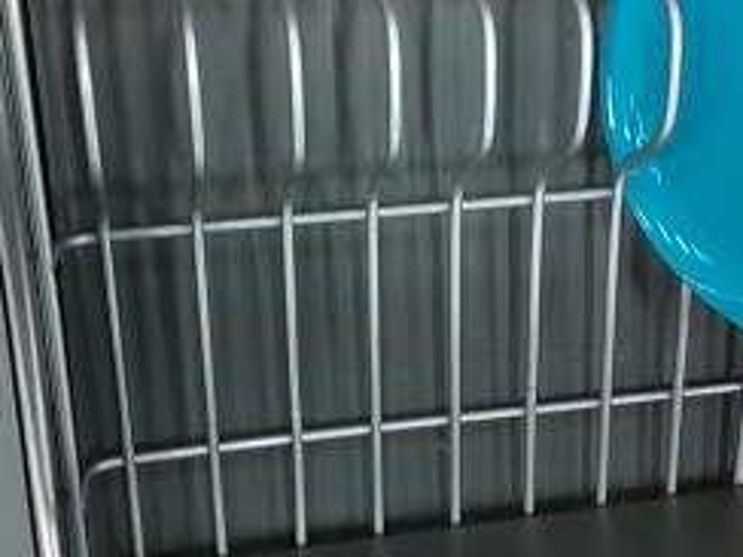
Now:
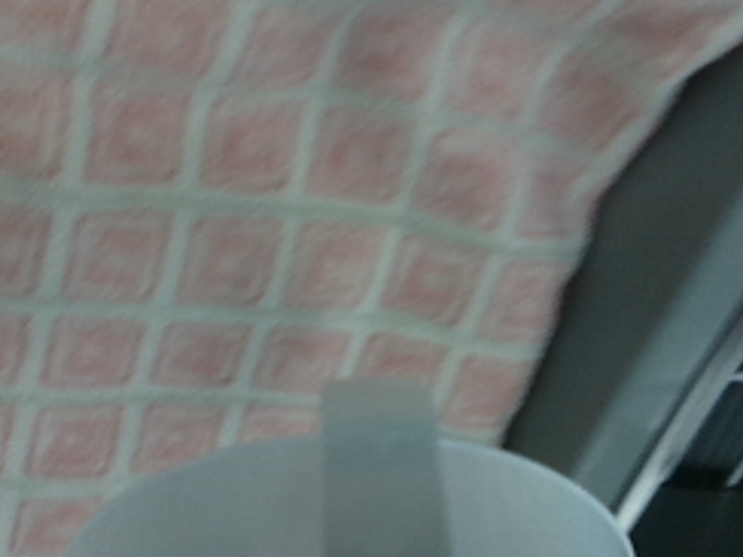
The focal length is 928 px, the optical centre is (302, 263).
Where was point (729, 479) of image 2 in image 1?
[371, 535]
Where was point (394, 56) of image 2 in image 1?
out of view
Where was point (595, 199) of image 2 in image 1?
out of view
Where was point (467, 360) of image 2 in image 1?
out of view
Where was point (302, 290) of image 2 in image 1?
out of view
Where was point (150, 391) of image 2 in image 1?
out of view
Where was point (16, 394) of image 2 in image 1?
out of view
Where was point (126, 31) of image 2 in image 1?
out of view
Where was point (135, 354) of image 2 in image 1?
out of view
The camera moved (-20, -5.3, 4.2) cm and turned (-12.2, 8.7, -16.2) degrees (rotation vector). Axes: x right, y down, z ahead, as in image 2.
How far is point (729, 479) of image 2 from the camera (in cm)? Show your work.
In image 1: (371, 535)
Lens distortion: small
Without the rotation = (371, 535) rotated by (12.2, -8.7, 16.2) degrees = (182, 322)
Disparity in x = 182 - 729 = -547 px
Pixels from centre = 182 - 302 = -120 px
Depth = (focal length * move right - pixels from centre * move ahead) / disparity = (928 * (-20) - (-120) * 4.2) / (-547) = (-18560 - (-504)) / (-547) = -18056 / (-547) = 33.0 cm
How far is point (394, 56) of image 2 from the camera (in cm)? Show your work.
In image 1: out of view, so can't triangulate
Depth by eye ≈ 17.5 cm
